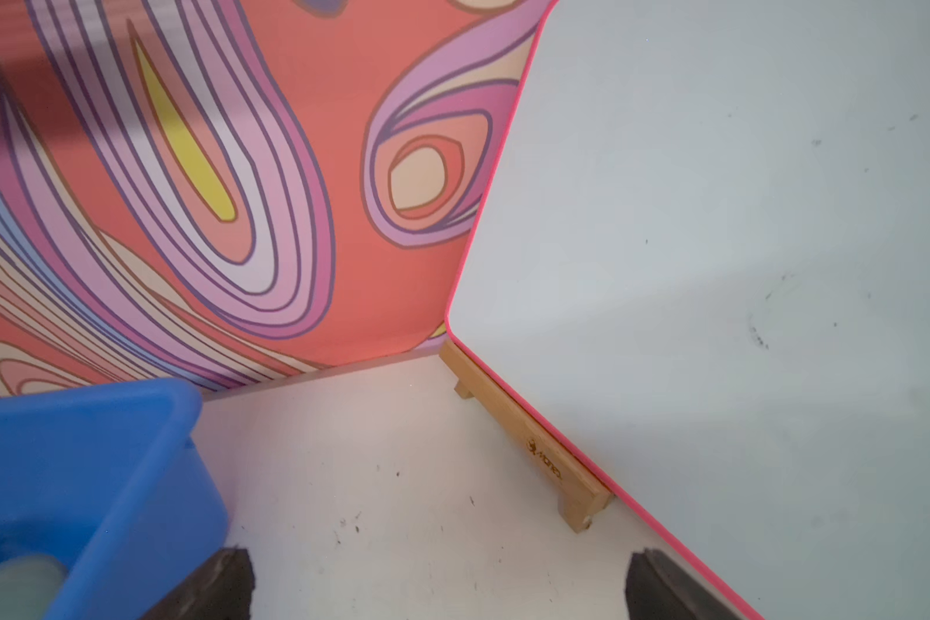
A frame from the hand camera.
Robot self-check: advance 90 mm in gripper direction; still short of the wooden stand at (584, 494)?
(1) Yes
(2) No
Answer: (1) Yes
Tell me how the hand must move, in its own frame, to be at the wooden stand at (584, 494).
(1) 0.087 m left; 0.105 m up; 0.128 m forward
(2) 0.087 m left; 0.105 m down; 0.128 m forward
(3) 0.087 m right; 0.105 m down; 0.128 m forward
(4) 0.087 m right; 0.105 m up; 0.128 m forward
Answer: (3) 0.087 m right; 0.105 m down; 0.128 m forward
